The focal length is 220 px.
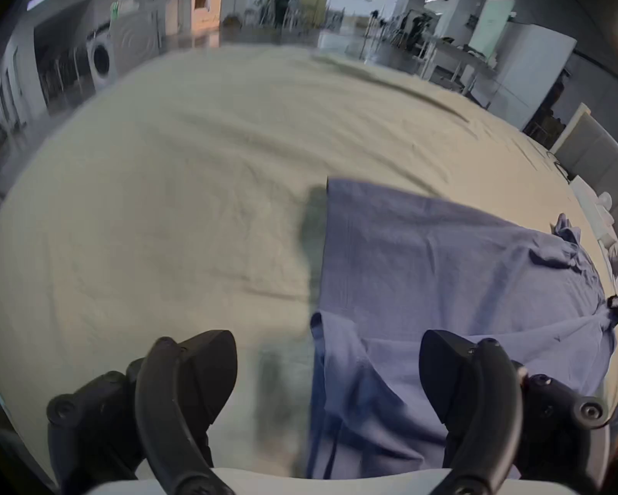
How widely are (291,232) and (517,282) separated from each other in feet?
0.727

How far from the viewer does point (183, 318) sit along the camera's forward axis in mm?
122

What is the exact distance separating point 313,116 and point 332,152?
79 millimetres

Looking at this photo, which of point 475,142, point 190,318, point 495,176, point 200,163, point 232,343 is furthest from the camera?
point 475,142

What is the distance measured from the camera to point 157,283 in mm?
130

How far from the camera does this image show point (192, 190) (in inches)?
6.71

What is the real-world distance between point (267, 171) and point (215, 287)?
0.361ft

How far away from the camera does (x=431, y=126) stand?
0.283m

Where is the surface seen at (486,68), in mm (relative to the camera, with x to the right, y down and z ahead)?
(2908, -2996, 1933)

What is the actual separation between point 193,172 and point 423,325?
0.761 feet

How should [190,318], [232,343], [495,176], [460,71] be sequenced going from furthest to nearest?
[460,71] → [495,176] → [190,318] → [232,343]

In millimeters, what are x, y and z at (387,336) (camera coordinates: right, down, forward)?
(52, 61, 135)

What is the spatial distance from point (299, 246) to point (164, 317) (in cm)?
10.5

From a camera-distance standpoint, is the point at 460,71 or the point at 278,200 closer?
the point at 278,200

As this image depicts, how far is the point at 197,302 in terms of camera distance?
0.128m

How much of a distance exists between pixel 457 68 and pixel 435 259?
509.2 centimetres

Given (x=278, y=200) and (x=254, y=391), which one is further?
(x=278, y=200)

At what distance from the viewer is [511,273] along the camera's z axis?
15.0 cm

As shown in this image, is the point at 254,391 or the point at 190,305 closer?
the point at 254,391

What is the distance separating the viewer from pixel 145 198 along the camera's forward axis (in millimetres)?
163

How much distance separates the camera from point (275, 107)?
0.824 feet

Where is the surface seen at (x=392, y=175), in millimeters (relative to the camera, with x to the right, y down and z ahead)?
(84, -73, 202)

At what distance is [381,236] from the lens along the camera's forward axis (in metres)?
0.162
